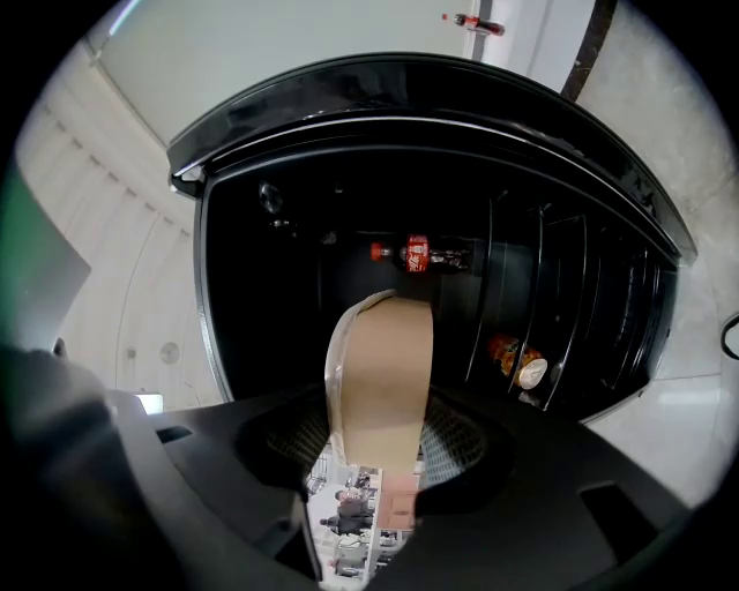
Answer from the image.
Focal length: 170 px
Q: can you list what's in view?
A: there are cola bottles with red caps, an orange container with a pale end, a tan flat piece in the gripper, a black compartment with dividers, and some people in the background.
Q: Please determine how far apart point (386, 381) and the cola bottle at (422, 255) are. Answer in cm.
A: 22.6 cm
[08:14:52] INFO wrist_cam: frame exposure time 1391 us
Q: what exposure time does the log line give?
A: the log gives an exposure time of 1391 us.
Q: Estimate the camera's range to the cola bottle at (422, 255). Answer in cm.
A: 26.5 cm
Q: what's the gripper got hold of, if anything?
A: it seems to be holding a flat tan, cardboard-like piece between its jaws.
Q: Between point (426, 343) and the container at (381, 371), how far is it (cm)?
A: 2.7 cm
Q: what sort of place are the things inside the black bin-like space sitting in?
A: a black compartment with dividers
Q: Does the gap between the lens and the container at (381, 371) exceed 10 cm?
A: nope
